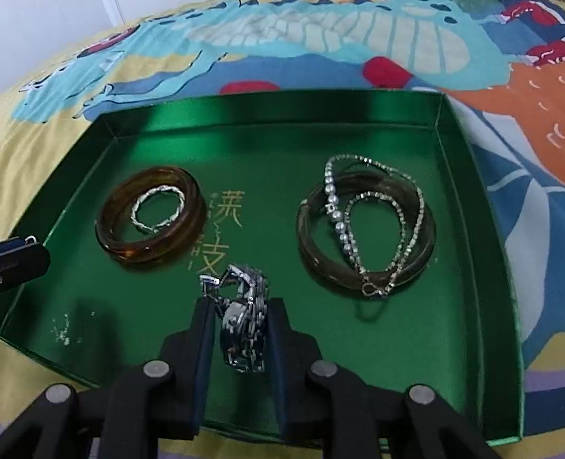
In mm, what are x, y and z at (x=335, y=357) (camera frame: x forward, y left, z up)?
(138, -25, -57)

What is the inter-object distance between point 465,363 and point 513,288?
0.04 meters

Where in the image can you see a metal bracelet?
(243, 320)

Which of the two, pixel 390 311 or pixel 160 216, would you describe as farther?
pixel 160 216

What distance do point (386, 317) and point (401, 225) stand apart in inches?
2.12

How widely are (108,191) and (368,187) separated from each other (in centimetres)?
19.5

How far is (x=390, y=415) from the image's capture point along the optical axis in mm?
66

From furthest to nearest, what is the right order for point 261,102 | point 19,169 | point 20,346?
point 19,169 > point 261,102 > point 20,346

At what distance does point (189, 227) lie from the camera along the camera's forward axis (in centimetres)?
18.8

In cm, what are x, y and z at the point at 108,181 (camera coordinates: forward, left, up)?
(24.0, 14.3, 4.0)

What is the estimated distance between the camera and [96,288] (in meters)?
0.17

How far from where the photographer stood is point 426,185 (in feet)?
0.63

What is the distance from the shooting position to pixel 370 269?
16.2cm

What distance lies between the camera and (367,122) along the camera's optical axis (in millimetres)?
231

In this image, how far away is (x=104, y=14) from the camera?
5.700 feet

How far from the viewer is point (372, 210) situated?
18.4cm

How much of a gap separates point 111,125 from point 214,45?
0.707ft

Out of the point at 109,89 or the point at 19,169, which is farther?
the point at 109,89
